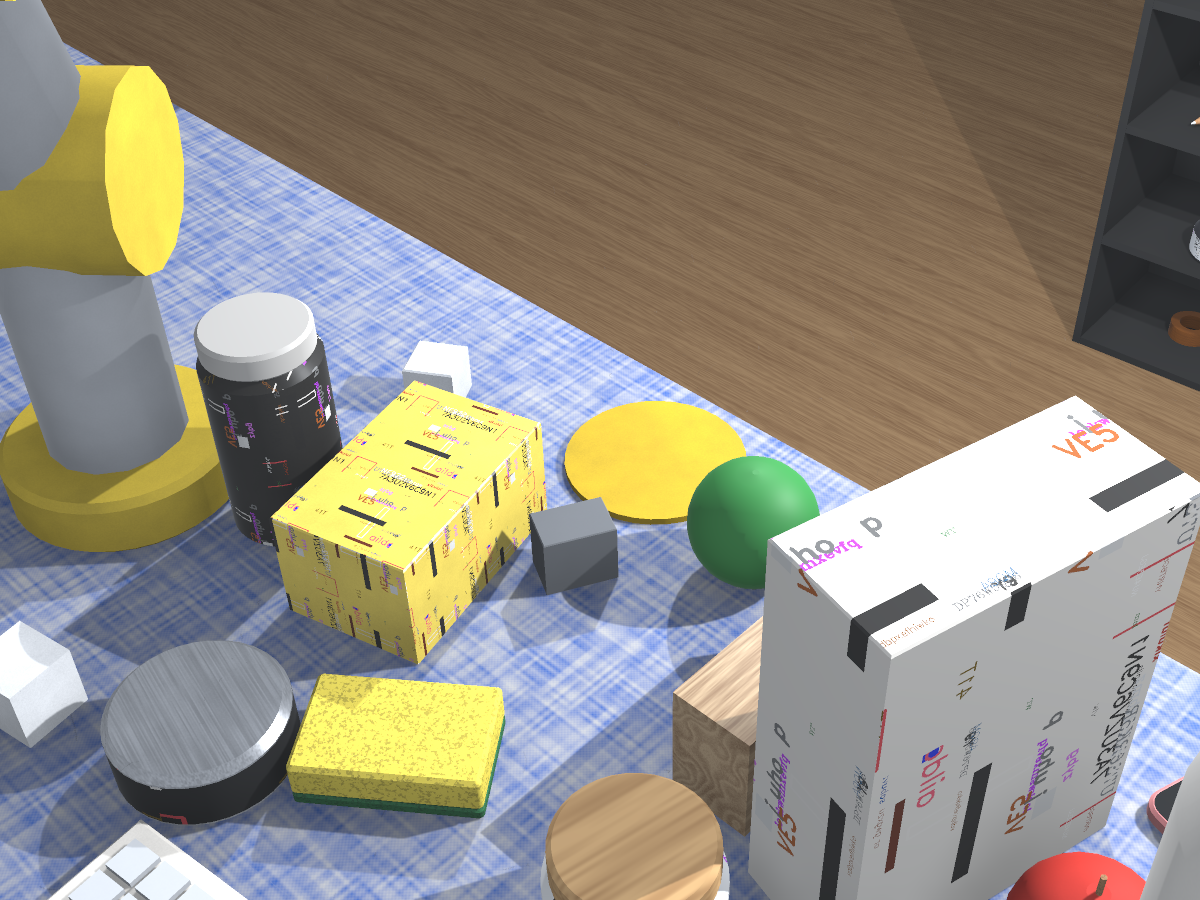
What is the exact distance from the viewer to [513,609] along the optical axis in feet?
2.482

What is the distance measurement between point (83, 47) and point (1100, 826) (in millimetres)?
2563

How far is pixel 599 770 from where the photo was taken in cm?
67.8

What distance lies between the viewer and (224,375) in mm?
721

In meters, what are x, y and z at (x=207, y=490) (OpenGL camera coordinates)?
(-0.210, -0.022, -0.802)

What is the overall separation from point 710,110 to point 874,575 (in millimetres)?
2085

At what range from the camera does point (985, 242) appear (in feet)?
7.073

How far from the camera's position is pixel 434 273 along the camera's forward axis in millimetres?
993

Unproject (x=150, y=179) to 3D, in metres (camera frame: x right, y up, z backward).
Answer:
(-0.216, 0.130, -0.718)

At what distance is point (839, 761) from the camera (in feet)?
1.714

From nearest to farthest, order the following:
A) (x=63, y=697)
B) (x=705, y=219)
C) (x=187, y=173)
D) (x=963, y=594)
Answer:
(x=963, y=594) < (x=63, y=697) < (x=187, y=173) < (x=705, y=219)

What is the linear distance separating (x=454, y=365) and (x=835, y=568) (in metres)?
0.412

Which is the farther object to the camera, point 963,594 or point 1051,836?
point 1051,836

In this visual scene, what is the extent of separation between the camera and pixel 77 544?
0.790m

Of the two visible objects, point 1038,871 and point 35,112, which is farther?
point 35,112

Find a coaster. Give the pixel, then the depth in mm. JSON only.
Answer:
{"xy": [648, 458], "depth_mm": 837}

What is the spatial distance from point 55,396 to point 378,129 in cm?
178.2

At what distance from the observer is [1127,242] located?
6.060ft

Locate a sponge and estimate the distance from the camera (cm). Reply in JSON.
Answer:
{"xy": [398, 745], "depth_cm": 66.1}
